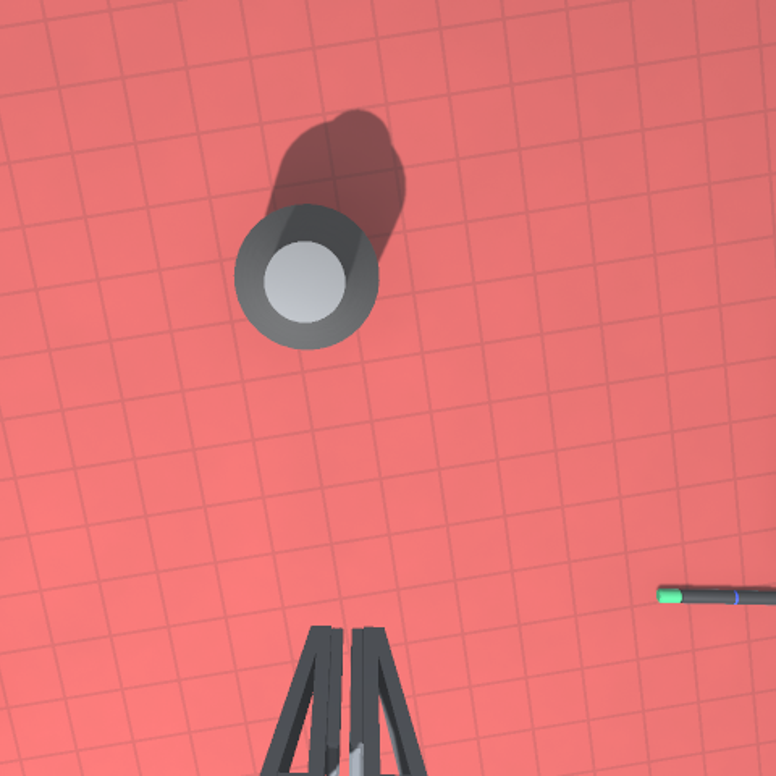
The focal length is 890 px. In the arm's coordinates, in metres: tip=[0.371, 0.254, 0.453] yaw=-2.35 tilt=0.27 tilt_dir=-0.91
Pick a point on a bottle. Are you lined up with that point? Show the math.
Bottle: at (306, 277)
Going straight down, the gripper lands at: (330, 337)
Error right in the picture ≈ -0.010 m
Error up in the picture ≈ 0.035 m
Picture right, in the arm's axes = (cos(yaw), sin(yaw)) = (cos(-2.35), sin(-2.35)) = (-0.703, -0.711)
Picture up, in the arm's axes = (-sin(yaw), cos(yaw)) = (0.711, -0.703)
Move = error right · picture right + error up · picture up = -0.010 · (-0.703, -0.711) + 0.035 · (0.711, -0.703) = (0.032, -0.017) m
New position = tip + move = (0.371, 0.254) + (0.032, -0.017) = (0.403, 0.237) m
Length of the move = √(0.032² + (-0.017)²) = 0.036 m
Lined up (within 0.02 m)? 0.036 ≥ 0.02, so no
